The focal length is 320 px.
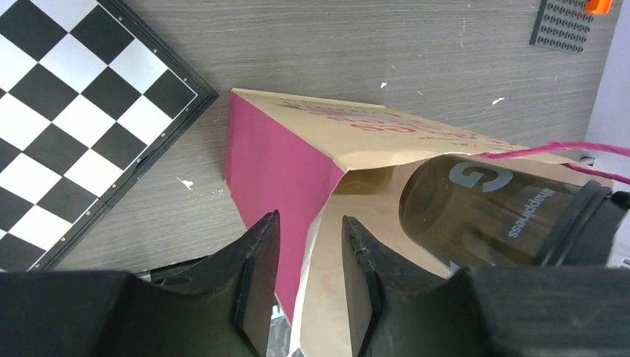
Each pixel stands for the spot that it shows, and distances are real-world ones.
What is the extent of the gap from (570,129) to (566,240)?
65.1 cm

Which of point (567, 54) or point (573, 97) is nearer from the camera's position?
point (567, 54)

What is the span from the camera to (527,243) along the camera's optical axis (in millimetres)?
150

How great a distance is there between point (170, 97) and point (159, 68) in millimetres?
29

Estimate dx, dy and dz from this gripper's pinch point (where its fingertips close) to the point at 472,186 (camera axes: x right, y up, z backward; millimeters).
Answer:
(94, 15, -35)

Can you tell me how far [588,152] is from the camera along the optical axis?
69.4cm

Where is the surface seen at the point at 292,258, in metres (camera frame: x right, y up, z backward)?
(-0.011, -0.039, -0.162)

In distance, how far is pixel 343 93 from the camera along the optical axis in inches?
16.31

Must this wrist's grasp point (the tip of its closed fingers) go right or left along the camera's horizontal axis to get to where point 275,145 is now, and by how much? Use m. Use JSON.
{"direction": "left", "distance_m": 0.022}

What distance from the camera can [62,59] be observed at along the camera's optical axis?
27.4 cm

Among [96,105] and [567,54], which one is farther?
[567,54]

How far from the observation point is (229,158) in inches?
14.51

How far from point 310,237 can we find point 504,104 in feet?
1.746

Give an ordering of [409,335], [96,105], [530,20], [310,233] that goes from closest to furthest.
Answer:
[409,335], [310,233], [96,105], [530,20]

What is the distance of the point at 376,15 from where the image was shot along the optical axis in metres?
0.398

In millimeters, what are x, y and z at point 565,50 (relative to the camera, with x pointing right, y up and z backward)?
(430, 223, -544)

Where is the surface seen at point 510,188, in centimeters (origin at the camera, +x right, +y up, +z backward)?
(10.5, -0.4, -17.0)

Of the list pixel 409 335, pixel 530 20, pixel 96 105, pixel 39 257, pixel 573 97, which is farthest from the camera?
pixel 573 97

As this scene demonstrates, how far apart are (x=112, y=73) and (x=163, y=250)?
20.4 centimetres

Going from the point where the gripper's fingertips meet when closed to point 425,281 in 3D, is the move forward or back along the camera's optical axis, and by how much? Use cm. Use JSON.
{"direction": "back", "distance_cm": 7.5}

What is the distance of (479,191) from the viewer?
180mm

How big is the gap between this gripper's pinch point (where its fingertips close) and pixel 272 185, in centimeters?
6.1

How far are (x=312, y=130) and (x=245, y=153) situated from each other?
11.1 centimetres

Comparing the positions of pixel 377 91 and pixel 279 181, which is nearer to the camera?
pixel 279 181

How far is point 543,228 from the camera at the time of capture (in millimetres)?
148

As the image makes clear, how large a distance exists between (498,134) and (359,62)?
0.310m

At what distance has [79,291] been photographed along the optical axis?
1.28 inches
